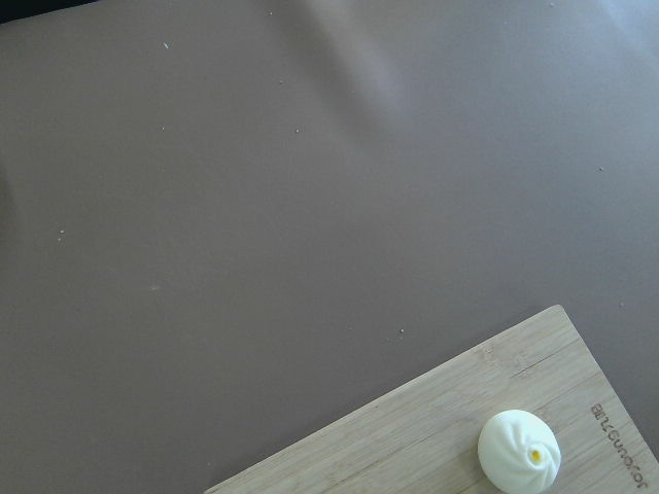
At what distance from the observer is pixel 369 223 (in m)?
0.443

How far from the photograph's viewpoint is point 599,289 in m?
0.450

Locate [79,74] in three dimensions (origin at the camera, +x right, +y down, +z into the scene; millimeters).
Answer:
(-238, -167, 455)

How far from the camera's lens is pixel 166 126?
44.9cm

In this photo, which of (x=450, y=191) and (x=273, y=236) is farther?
(x=450, y=191)

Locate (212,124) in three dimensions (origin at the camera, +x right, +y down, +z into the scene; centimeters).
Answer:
(-11.2, -12.0, 45.6)

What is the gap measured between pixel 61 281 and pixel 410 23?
43.7 centimetres

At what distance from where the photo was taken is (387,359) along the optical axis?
0.403 metres

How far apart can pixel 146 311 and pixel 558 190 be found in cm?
40.5

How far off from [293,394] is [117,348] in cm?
14.4

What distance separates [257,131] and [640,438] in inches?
16.87

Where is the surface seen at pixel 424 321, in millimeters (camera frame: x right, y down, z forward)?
(83, 63, 419)

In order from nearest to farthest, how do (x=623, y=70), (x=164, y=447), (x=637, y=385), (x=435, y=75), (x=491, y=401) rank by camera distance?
(x=164, y=447) → (x=491, y=401) → (x=637, y=385) → (x=435, y=75) → (x=623, y=70)

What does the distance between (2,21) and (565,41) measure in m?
0.597

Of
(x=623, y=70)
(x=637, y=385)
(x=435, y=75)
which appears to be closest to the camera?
(x=637, y=385)

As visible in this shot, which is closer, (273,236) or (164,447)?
(164,447)

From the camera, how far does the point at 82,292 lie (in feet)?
1.278

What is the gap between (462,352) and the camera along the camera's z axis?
0.414 meters

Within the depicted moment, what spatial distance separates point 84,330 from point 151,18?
320 mm

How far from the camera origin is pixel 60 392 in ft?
1.191

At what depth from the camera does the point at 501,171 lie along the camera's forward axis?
480 millimetres

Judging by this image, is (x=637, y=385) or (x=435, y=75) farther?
(x=435, y=75)

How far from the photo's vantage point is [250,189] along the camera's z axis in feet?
1.438
